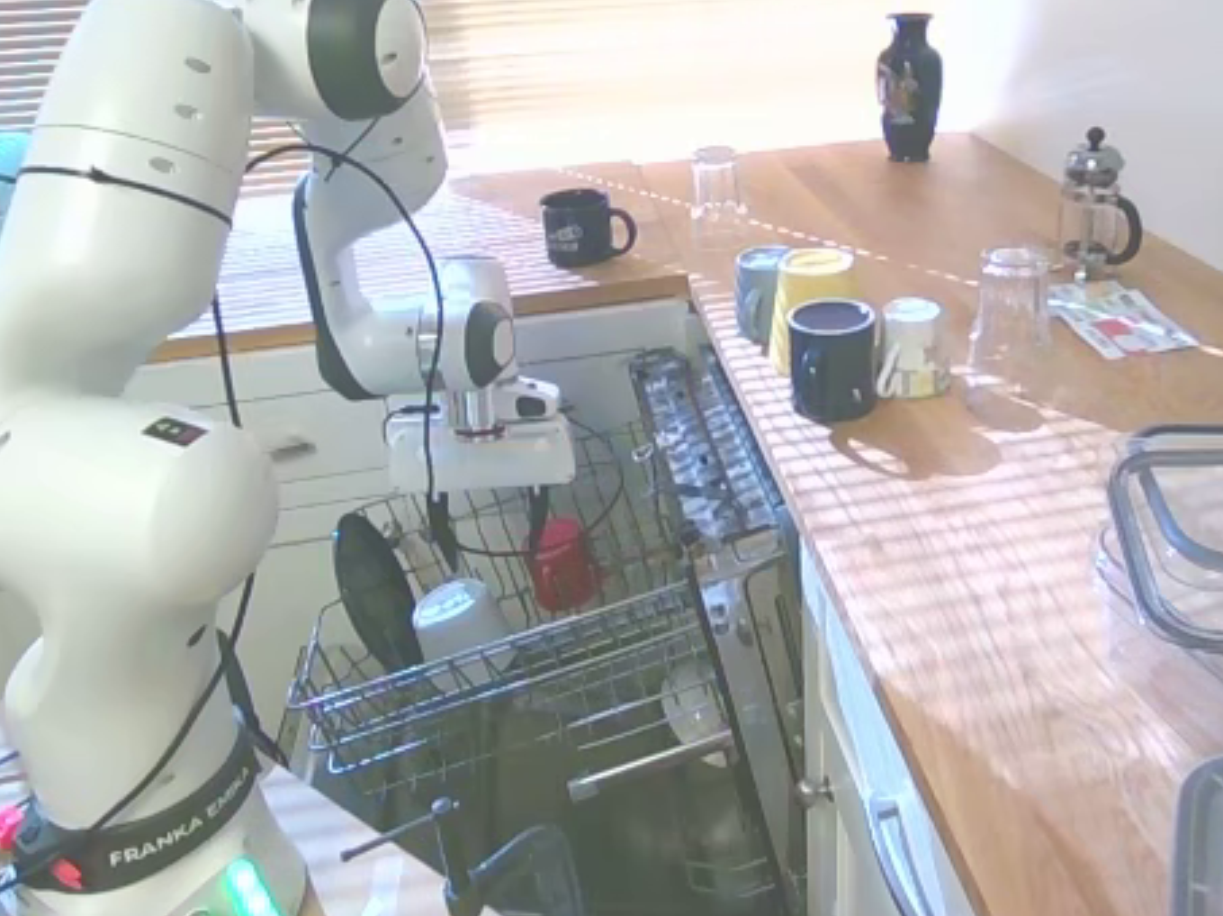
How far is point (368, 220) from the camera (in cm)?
88.3
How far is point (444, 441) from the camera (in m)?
1.14
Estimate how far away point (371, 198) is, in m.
0.86
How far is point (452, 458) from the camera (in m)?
1.14
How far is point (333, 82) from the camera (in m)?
0.68
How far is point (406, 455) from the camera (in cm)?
113.9
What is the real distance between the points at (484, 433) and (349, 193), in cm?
35.5
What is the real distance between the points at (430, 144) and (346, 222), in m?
0.10
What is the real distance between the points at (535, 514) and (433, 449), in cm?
13.3
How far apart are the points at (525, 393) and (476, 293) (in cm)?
13.2
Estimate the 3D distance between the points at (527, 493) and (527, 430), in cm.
7.5
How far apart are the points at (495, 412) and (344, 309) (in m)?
0.20
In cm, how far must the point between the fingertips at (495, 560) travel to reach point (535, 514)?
7.6
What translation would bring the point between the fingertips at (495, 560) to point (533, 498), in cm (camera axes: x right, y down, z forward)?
4.6, -7.4, -2.1
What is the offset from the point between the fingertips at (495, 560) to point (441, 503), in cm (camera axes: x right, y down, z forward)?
-5.3, -6.9, -2.7
